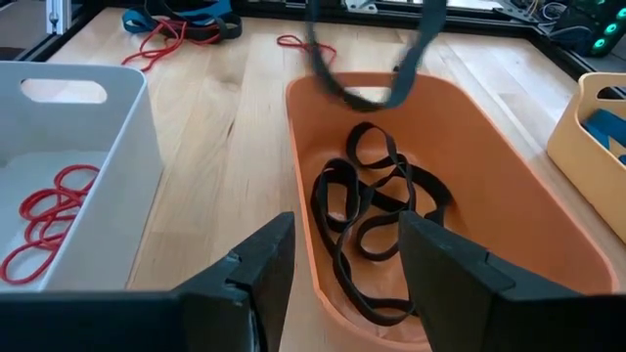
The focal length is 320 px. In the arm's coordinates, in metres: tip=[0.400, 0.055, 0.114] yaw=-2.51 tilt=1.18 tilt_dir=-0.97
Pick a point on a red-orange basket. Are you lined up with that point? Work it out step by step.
Red-orange basket: pixel (470, 127)
Where the gripper would land if lowered straight down: (327, 290)
Error right in the picture ≈ 0.116 m
Error up in the picture ≈ 0.136 m
Picture right, in the arm's axes = (cos(yaw), sin(yaw)) = (cos(-2.51), sin(-2.51)) = (-0.807, -0.590)
Picture up, in the arm's axes = (-sin(yaw), cos(yaw)) = (0.590, -0.807)
Move = error right · picture right + error up · picture up = 0.116 · (-0.807, -0.590) + 0.136 · (0.590, -0.807) = (-0.013, -0.178) m
Goal = tip + move = (0.400, 0.055) + (-0.013, -0.178) = (0.387, -0.123) m
Length of the move = √((-0.013)² + (-0.178)²) = 0.178 m
Lined up (within 0.02 m)? 0.178 ≥ 0.02, so no
